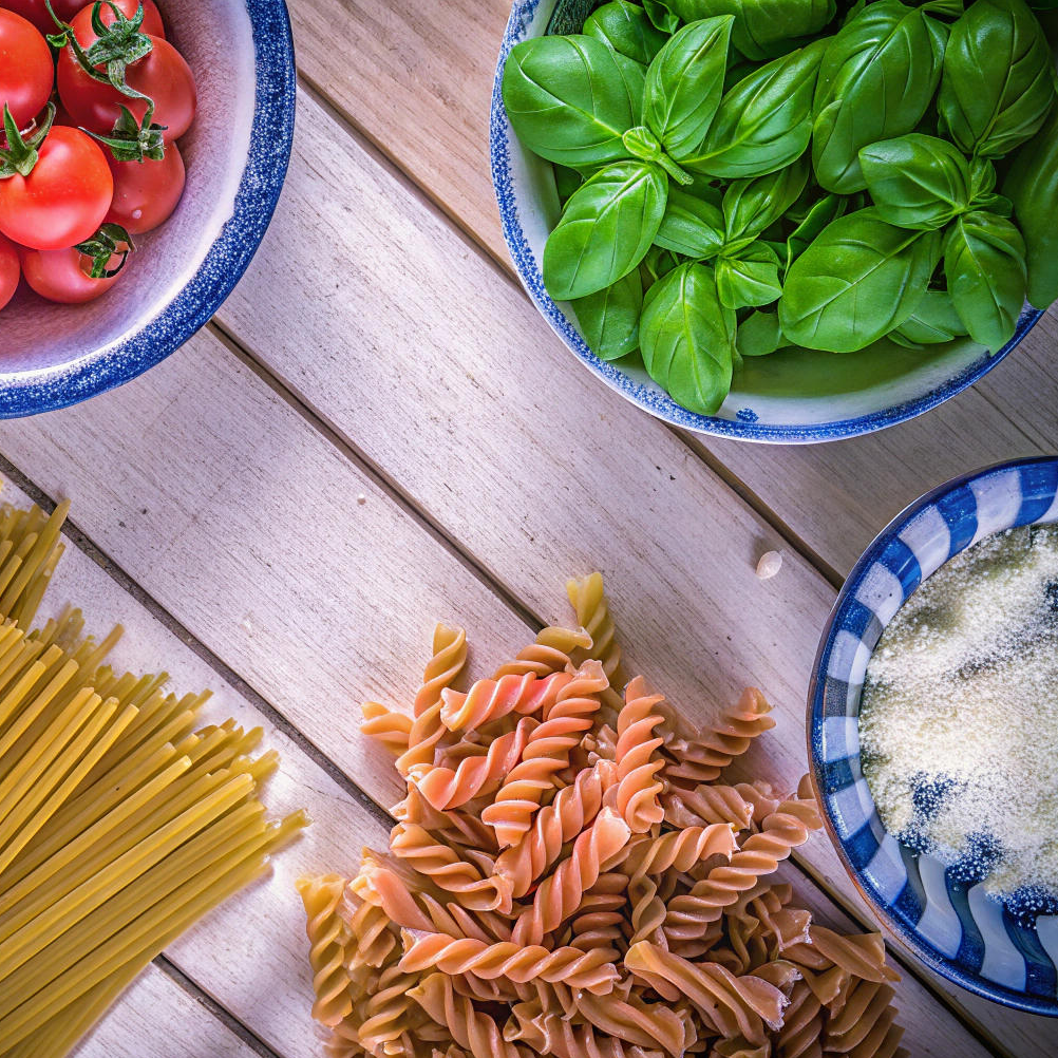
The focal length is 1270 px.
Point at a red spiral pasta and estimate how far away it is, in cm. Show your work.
Position in the image: (509, 961)
Opposite edges: (403, 949), (616, 974)
Size in pixels = sqrt((616 - 403)^2 + (974 - 949)^2) = 214 px
True size ≈ 4.8 cm
Distance from the camera = focal length * true size / size in pixels = 1270 * 4.8 / 214 = 28.5 cm
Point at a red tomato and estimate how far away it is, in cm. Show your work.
Position in the image: (53, 193)
Opposite edges: (4, 232), (104, 153)
Size in pixels = sqrt((104 - 4)^2 + (232 - 153)^2) = 127 px
True size ≈ 2.3 cm
Distance from the camera = focal length * true size / size in pixels = 1270 * 2.3 / 127 = 23.0 cm
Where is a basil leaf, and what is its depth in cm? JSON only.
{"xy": [1056, 197], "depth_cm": 23.3}
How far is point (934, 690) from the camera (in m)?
0.276
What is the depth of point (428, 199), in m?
0.295
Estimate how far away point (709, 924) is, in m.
0.299
